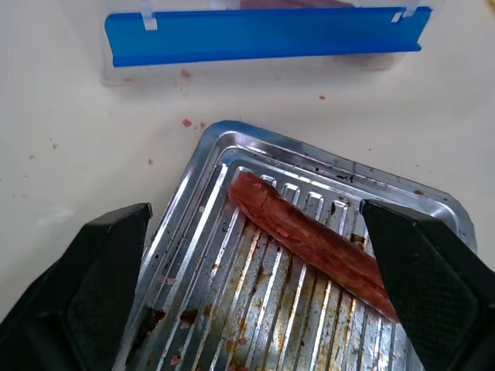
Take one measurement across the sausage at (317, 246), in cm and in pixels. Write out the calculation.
Physical span ≈ 1.9 cm
Opposite edges: (306, 263), (330, 229)
Apparent span = sqrt((330 - 306)^2 + (263 - 229)^2) = 42 px
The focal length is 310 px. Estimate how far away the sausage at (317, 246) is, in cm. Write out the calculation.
Distance from the camera = focal length * physical span / apparent span = 310 * 1.9 / 42 = 14.0 cm
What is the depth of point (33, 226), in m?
0.139
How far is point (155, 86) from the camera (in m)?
0.184
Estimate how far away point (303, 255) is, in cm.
13.9
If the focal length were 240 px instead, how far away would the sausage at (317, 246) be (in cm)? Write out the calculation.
Distance from the camera = focal length * physical span / apparent span = 240 * 1.9 / 42 = 10.9 cm
